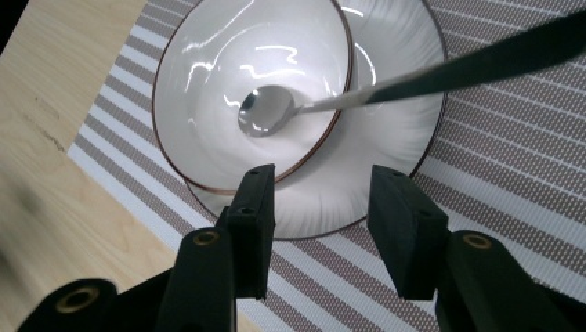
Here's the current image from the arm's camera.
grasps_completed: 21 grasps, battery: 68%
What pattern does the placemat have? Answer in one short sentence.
It has grey-brown and white stripes.
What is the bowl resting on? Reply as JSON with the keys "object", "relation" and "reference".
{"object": "bowl", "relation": "on", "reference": "plate"}
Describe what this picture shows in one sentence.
A black gripper is held over a striped placemat on a wooden surface, where a white bowl with a spoon in it sits on a white plate.
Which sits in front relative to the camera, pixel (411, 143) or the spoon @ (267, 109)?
Pixel (411, 143)
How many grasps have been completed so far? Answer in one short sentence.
21 grasps have been completed.
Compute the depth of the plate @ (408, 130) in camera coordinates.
170 millimeters
